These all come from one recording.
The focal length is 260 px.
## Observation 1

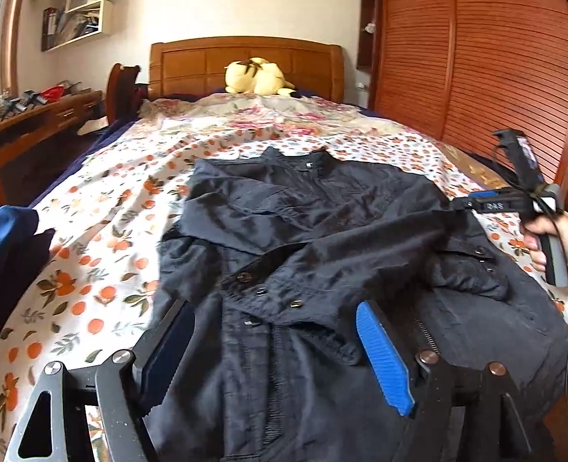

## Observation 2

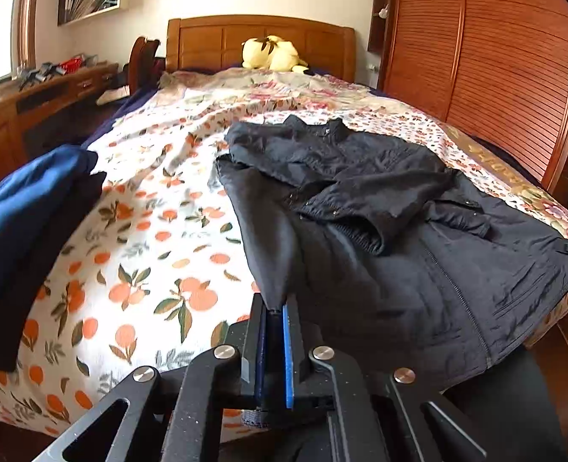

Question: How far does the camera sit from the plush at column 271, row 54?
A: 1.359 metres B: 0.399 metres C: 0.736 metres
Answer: A

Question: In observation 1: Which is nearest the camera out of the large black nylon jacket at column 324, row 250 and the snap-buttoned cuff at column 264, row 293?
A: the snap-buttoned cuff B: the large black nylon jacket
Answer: A

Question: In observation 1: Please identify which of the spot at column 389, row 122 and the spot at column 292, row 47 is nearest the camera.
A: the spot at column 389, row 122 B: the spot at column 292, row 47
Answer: A

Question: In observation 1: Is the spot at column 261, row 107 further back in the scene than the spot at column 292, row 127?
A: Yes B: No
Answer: A

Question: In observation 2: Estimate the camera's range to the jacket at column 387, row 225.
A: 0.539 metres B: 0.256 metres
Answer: B

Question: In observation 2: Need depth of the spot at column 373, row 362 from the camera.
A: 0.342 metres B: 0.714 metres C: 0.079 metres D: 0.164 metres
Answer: D

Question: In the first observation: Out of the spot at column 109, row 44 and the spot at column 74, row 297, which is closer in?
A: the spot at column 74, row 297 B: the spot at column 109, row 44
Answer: A

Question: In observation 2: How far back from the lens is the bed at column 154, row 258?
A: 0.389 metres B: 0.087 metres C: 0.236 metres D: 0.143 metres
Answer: C

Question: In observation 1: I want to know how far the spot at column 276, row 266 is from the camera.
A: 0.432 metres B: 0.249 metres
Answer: B

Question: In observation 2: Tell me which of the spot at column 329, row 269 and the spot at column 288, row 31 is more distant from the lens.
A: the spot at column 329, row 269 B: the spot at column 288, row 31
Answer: B

